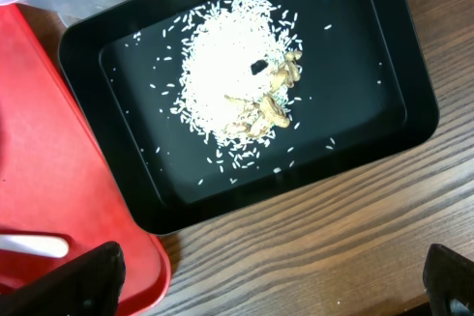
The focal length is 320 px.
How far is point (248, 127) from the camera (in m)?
0.286
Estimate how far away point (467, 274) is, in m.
0.075
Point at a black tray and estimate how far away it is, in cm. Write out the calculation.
Location: (376, 115)
Edges: (94, 133), (410, 21)
Apparent span = √((410 − 94)² + (133 − 21)²) = 335 px
Real span ≈ 27.0 cm
Distance = focal length × real span ÷ apparent span = 320 × 27.0 ÷ 335 = 25.8 cm
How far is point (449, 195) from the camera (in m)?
0.298
